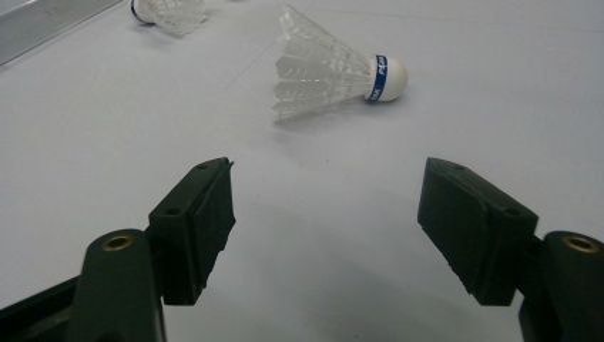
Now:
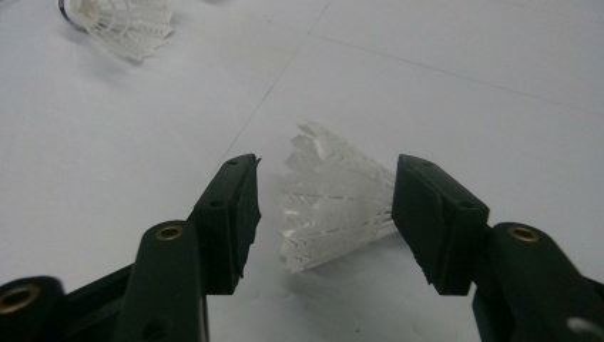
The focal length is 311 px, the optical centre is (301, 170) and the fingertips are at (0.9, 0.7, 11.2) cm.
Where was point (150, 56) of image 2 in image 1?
[189, 32]
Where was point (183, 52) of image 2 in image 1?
[213, 28]
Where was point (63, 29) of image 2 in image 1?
[133, 26]
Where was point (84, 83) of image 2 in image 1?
[142, 51]
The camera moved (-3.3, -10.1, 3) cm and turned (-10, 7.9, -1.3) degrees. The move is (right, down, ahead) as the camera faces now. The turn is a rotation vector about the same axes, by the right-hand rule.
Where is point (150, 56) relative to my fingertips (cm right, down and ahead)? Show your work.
Same point in image 1: (189, 32)
Lens distortion: small
With the camera's turn undone = (189, 32) rotated by (10, -7.9, 1.3) degrees = (127, -55)
Parallax in y = -55 - 56 = -111 px
Pixels from centre = -55 - 170 = -225 px
Depth = (focal length * move down - pixels from centre * move ahead) / parallax = (311 * (-10.1) - (-225) * 3) / (-111) = (-3141.1 - (-675)) / (-111) = -2466.1 / (-111) = 22.2 cm
Right of the camera: about -10.9 cm
Down from the camera: about -8.3 cm
From the fingertips = (right, down, depth) - fingertips = (-10.9, -8.3, 22.2) - (0.9, 0.7, 11.2) = (-11.8, -9.0, 11.0) cm
Is that point where the fingertips would close? no
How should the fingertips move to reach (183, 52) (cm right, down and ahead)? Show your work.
Same point in image 1: (213, 28)
Lens distortion: small
With the camera's turn undone = (213, 28) rotated by (10, -7.9, 1.3) degrees = (156, -57)
Parallax in y = -57 - 52 = -109 px
Pixels from centre = -57 - 170 = -227 px
Depth = (focal length * move down - pixels from centre * move ahead) / parallax = (311 * (-10.1) - (-227) * 3) / (-109) = (-3141.1 - (-681)) / (-109) = -2460.1 / (-109) = 22.6 cm
Right of the camera: about -8.7 cm
Down from the camera: about -8.7 cm
From the fingertips = (right, down, depth) - fingertips = (-8.7, -8.7, 22.6) - (0.9, 0.7, 11.2) = (-9.6, -9.4, 11.4) cm
Is that point where the fingertips would close? no
